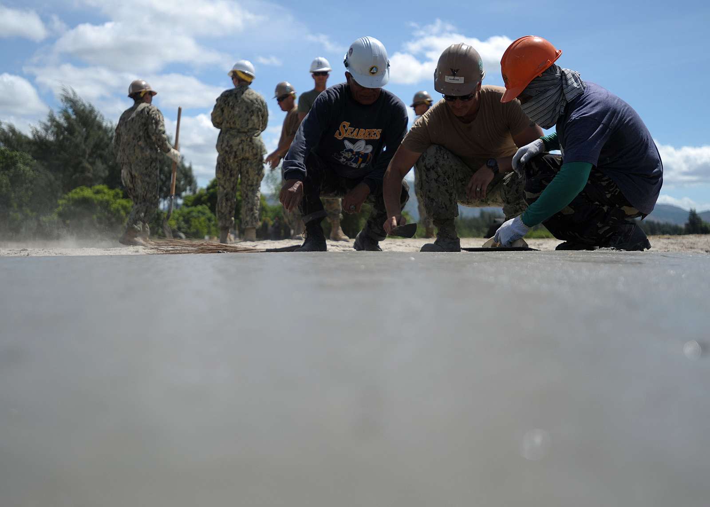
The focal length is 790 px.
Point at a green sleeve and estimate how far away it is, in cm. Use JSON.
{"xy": [558, 192], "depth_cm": 277.8}
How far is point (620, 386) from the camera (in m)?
1.251
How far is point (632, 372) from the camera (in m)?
1.267
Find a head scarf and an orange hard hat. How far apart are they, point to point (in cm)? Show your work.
Head scarf: pixel (552, 94), depth ≈ 294.5 cm
Orange hard hat: pixel (525, 63), depth ≈ 296.6 cm
Offset in the image plane ≈ 15.4 cm
Depth offset = 296.6 - 294.5 = 2.1 cm
Distance = √(offset in the image plane² + depth offset²) = √(15.4² + 2.1²) = 15.5 cm
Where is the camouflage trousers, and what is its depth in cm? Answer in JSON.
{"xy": [584, 207], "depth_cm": 316.0}
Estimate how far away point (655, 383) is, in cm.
125.7
